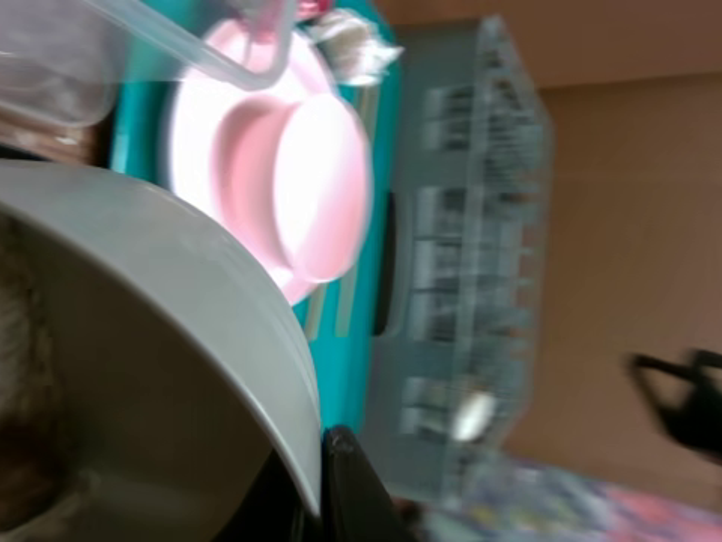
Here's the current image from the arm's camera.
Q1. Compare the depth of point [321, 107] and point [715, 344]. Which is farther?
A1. Point [715, 344] is further.

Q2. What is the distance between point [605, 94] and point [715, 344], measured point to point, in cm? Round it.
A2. roughly 52 centimeters

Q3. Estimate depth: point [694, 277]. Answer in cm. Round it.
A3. Close to 95 centimeters.

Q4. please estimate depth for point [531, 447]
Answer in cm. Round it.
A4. The depth is 104 centimeters.

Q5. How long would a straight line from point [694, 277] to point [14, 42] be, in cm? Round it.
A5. 108 centimeters

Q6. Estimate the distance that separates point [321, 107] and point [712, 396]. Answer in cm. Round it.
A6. Looks like 35 centimeters.

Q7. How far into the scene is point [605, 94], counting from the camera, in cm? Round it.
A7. I'd estimate 103 centimeters.

